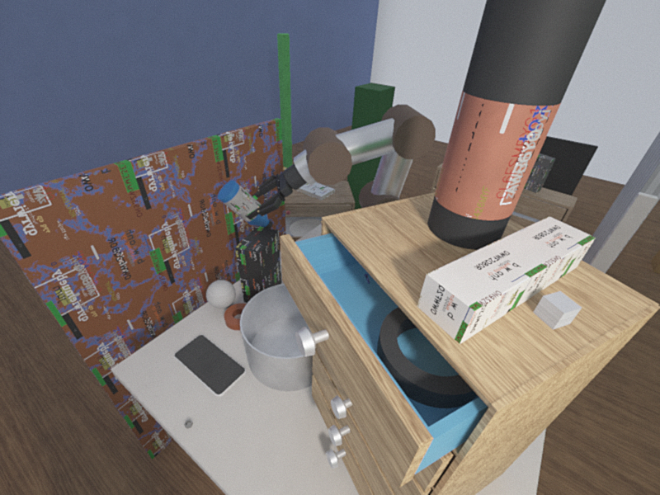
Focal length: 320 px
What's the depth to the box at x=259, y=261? About 0.738 meters.
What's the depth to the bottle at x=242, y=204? About 0.807 meters.
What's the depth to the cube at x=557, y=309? About 0.270 meters.
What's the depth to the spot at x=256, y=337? About 0.749 meters.
